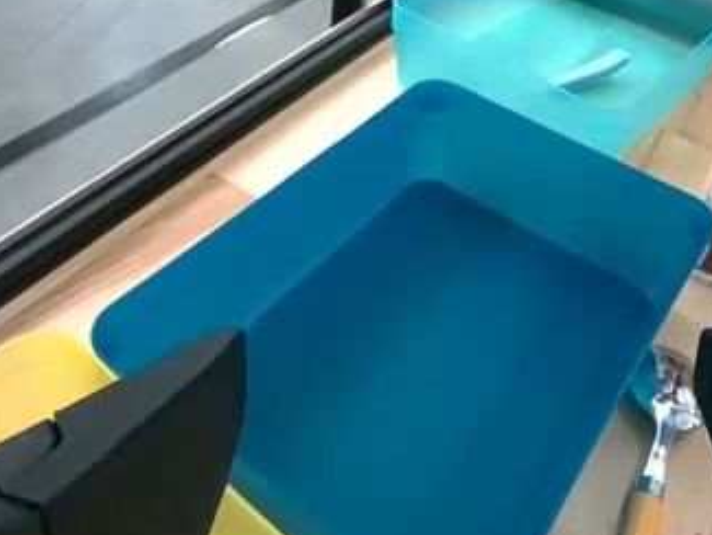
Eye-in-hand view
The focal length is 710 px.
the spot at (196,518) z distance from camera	9 cm
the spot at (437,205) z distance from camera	44 cm
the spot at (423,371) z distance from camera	36 cm
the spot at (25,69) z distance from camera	212 cm
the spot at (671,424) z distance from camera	33 cm
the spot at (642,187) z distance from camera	37 cm
